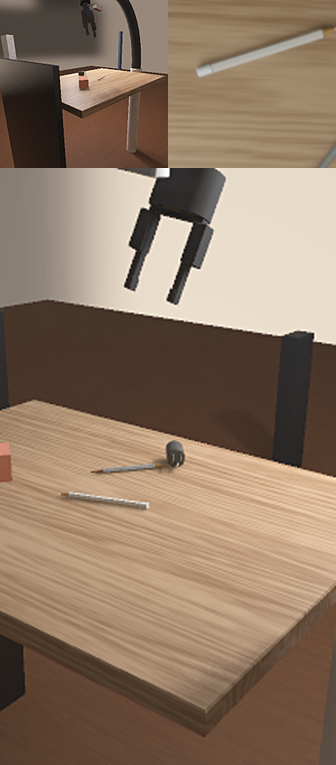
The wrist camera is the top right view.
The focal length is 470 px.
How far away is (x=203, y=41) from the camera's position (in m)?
0.426

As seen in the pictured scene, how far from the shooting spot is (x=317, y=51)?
42.8 centimetres

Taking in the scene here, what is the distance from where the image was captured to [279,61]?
1.401 feet

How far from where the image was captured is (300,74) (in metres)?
0.427

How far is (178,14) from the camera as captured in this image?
427 millimetres

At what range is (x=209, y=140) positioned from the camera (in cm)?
42.3
